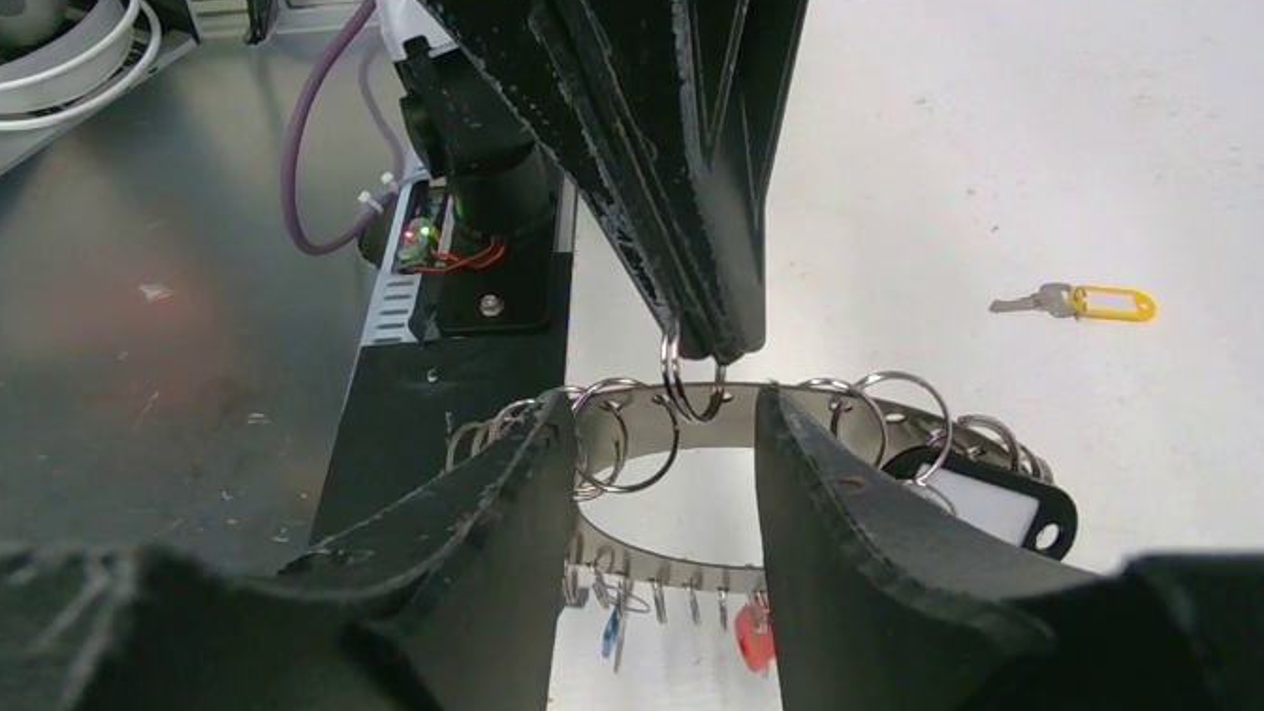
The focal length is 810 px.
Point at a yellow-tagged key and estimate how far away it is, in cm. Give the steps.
Position in the image: (1131, 305)
Edges: (1070, 300), (1155, 306)
Span in the image = sqrt((1155 - 1070)^2 + (306 - 300)^2) = 85 px
True span: about 5.1 cm
Distance from the camera = focal length * true span / span in the image = 810 * 5.1 / 85 = 48.6 cm
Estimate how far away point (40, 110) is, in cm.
60.9
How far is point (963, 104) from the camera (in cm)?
59.8
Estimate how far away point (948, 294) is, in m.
0.489
